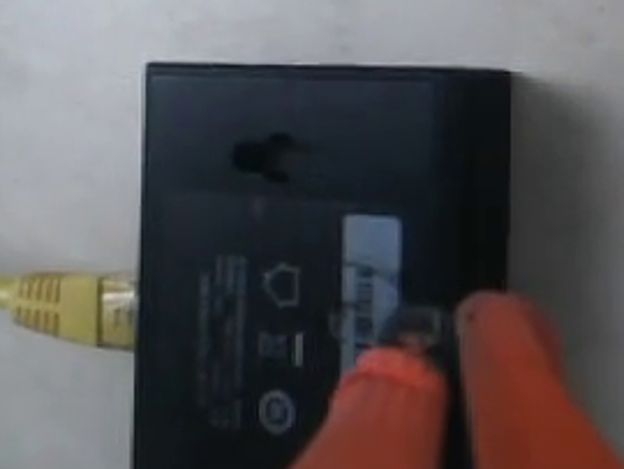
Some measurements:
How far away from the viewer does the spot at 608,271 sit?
6.6 in
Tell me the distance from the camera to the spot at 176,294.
6.2 in
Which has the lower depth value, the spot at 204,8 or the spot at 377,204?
the spot at 377,204
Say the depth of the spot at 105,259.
8.6 in
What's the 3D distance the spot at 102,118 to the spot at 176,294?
2.7 in
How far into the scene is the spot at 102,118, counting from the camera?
8.5 in
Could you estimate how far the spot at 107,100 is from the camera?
8.5 in
